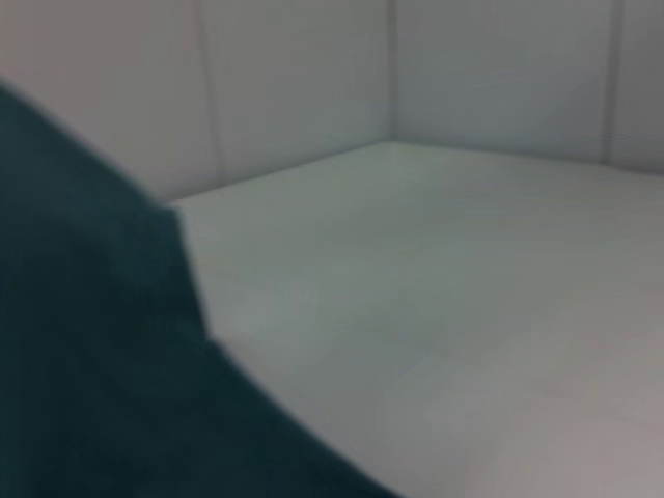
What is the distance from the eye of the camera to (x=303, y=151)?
0.96 metres

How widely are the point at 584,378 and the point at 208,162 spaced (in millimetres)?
589

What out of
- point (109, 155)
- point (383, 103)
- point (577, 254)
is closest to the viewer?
point (577, 254)

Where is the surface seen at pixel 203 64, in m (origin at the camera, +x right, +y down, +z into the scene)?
(-0.171, -0.235, 0.801)

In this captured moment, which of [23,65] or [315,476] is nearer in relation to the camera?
[315,476]

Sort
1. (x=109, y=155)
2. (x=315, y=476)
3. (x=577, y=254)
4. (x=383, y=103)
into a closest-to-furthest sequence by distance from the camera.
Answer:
(x=315, y=476) → (x=577, y=254) → (x=109, y=155) → (x=383, y=103)

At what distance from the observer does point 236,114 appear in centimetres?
85.6

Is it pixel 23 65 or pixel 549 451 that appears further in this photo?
pixel 23 65

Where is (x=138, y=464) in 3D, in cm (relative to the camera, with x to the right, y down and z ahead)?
(-10.7, 11.4, 33.8)

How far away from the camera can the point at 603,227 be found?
0.65m

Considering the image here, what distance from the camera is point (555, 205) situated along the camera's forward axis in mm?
725

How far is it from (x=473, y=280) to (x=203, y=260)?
271 millimetres

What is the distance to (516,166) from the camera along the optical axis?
90.7cm

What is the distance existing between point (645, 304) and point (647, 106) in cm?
41.6

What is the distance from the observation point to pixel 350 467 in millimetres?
330

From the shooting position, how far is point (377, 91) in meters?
1.05

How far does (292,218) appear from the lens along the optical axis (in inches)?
30.27

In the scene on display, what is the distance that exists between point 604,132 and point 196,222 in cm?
55.1

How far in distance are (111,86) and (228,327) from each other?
37.8cm

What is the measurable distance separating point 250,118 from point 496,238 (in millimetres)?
403

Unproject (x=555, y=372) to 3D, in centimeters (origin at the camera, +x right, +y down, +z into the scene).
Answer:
(14.0, 7.9, 41.0)

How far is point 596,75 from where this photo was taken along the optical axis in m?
0.83

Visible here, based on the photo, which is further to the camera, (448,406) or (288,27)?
(288,27)
